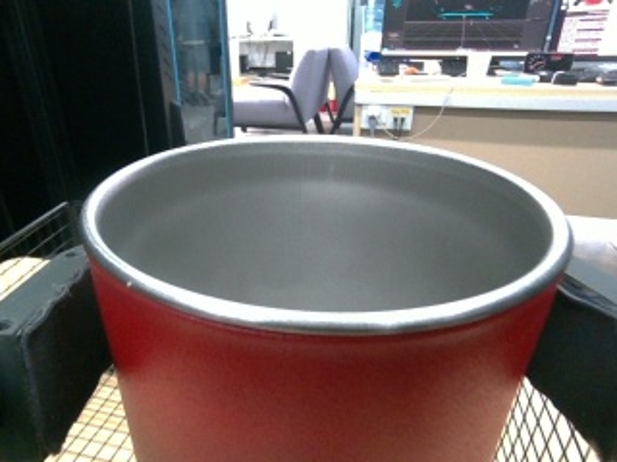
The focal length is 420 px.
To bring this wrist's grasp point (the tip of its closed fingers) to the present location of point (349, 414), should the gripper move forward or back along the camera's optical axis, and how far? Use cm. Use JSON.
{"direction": "back", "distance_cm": 5.9}

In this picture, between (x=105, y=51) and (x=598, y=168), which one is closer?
(x=105, y=51)

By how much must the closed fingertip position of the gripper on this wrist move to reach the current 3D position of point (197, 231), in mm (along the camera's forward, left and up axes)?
(0, 29, 6)

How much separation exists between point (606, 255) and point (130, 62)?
81.75 inches

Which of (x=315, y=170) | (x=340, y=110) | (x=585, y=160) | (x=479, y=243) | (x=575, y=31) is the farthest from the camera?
(x=340, y=110)

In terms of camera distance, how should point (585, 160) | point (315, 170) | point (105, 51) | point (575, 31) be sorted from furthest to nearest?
1. point (575, 31)
2. point (585, 160)
3. point (105, 51)
4. point (315, 170)

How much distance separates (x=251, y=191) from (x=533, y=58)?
72.83 inches

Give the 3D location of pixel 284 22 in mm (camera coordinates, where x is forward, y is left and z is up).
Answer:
(4949, 293, 2483)

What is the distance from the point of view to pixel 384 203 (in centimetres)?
12.3

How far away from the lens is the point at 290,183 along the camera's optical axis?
0.129m

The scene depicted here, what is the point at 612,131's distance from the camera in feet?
4.519

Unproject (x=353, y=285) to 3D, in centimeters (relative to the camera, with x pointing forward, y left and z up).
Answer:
(13.5, -1.4, -1.7)

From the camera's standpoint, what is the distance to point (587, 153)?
1414 mm

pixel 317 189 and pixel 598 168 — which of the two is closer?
pixel 317 189

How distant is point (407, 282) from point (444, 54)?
1779 millimetres

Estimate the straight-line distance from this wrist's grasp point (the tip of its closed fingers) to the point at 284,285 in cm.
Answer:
2.8

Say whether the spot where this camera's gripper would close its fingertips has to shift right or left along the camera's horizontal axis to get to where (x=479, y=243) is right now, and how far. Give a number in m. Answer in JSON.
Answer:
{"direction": "right", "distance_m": 0.040}

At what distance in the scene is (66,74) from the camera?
1.222 meters

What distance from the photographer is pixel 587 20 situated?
1.583 m

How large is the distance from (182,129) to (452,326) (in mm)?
1499

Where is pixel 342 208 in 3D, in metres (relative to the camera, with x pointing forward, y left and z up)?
(0.130, -0.010, 0.007)

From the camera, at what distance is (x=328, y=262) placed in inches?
5.34

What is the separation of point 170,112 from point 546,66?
1385 mm

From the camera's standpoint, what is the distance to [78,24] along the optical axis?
3.776 feet

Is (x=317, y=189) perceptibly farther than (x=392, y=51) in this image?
No

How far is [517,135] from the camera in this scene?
1.425 metres
